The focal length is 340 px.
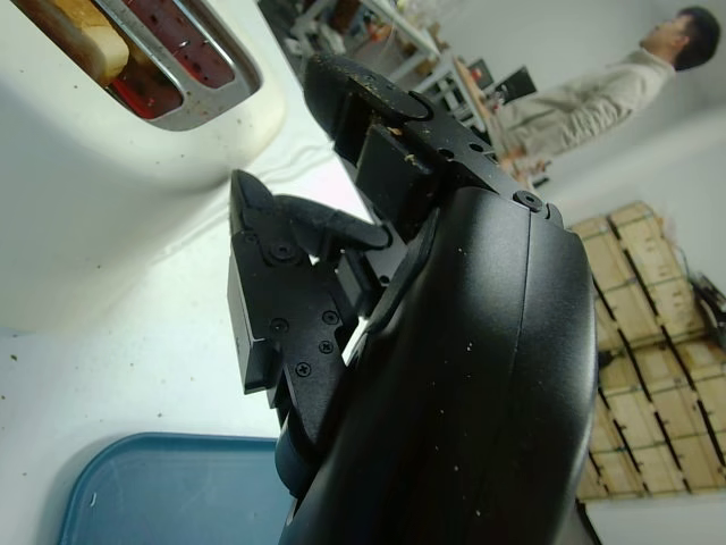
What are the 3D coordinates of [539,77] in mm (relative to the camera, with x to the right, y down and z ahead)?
(1662, -1663, 2982)

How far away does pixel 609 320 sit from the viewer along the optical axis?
251.7 cm

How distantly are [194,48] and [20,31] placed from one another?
0.283 ft

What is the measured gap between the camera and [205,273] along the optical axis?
0.281 meters

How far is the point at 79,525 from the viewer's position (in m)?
0.165

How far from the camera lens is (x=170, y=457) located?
0.680 feet

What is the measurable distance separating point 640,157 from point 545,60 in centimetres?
115.3

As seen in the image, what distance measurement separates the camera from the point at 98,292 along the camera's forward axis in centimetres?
16.2

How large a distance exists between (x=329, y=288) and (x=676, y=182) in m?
3.477

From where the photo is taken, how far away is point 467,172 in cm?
8.6

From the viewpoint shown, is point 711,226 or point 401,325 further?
point 711,226

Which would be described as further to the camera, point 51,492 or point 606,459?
point 606,459

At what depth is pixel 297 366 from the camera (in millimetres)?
69

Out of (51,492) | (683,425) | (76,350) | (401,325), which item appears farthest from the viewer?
(683,425)

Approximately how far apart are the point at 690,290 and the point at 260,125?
319.6 cm

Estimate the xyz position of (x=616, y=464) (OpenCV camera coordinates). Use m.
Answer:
(1.992, 1.485, 2.503)

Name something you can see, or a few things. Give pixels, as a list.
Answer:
- person (601, 95)

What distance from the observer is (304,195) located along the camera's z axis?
1.411ft
